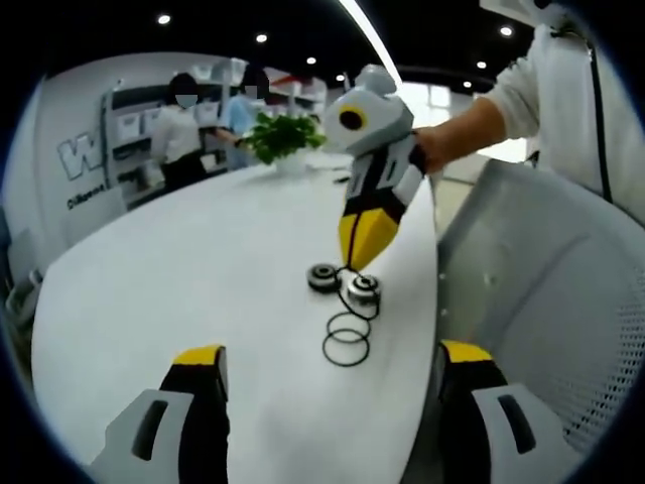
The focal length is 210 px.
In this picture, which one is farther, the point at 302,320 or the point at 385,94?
the point at 302,320

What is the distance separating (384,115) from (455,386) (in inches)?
7.90

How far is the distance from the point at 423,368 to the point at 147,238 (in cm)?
61.9

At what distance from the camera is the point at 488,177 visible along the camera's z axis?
27.4 cm

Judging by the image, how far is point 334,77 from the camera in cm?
404.1

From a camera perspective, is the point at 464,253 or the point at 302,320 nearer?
the point at 302,320

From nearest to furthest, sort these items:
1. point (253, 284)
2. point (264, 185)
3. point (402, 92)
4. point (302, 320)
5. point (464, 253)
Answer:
1. point (302, 320)
2. point (253, 284)
3. point (464, 253)
4. point (264, 185)
5. point (402, 92)

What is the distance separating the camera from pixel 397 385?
147mm

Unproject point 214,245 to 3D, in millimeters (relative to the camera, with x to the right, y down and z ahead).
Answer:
(-214, -3, 365)

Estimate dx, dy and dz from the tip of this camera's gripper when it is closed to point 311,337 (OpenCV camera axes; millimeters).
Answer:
(-19, 30, 82)

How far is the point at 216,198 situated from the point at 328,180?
42.5 centimetres

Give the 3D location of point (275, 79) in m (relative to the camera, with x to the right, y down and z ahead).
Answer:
(-0.960, -3.082, 2.973)

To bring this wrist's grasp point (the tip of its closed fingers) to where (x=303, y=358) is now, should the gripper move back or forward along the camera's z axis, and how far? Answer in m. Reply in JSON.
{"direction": "forward", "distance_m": 0.060}

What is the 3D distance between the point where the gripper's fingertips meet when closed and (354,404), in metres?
0.070

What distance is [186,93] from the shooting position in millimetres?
1619

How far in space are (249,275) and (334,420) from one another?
0.718 feet

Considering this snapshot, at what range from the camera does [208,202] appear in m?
0.633

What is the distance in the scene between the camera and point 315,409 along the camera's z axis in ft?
0.432

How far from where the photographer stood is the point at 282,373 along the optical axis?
0.161 meters

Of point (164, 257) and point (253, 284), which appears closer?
point (253, 284)

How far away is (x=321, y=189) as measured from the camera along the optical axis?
0.688 metres

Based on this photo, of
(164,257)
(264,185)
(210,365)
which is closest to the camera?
(210,365)

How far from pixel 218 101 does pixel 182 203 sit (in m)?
2.338

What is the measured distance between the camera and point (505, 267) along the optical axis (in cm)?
18.7

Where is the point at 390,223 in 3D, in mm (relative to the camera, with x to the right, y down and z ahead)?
(48, -18, 159)

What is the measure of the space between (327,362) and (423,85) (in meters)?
5.616

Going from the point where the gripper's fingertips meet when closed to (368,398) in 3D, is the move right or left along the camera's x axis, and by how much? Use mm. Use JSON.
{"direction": "right", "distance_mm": 29}
